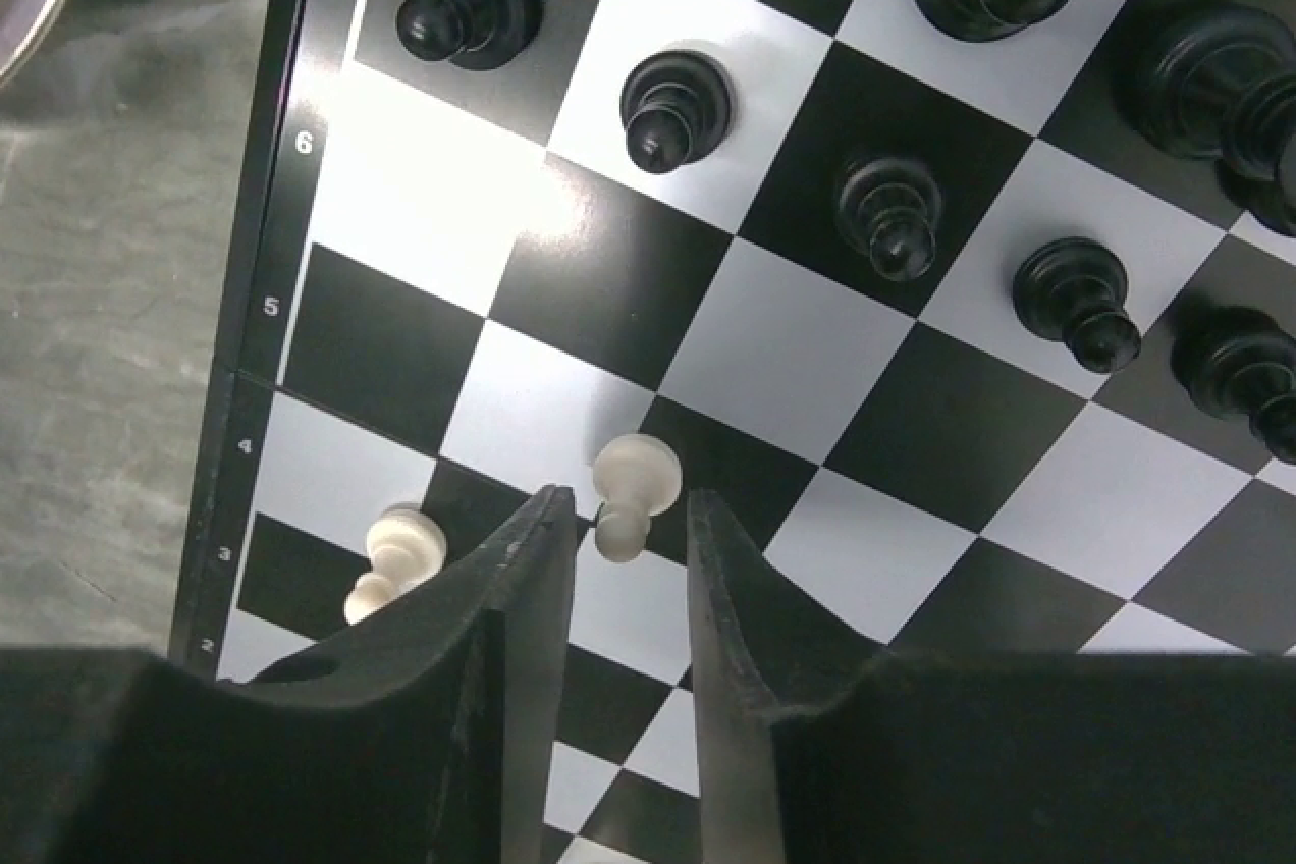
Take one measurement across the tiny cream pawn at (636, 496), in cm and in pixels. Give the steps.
Actual size ≈ 2.1 cm
Edges: (636, 435), (636, 557)
Apparent size = 557 - 435 = 122 px
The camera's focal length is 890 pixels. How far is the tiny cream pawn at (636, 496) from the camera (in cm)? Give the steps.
Depth = focal length * actual size / apparent size = 890 * 2.1 / 122 = 15.3 cm
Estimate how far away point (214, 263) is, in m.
0.17
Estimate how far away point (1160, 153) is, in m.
0.12
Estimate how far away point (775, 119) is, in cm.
12.7
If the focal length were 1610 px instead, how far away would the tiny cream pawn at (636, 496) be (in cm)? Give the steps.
Depth = focal length * actual size / apparent size = 1610 * 2.1 / 122 = 27.7 cm
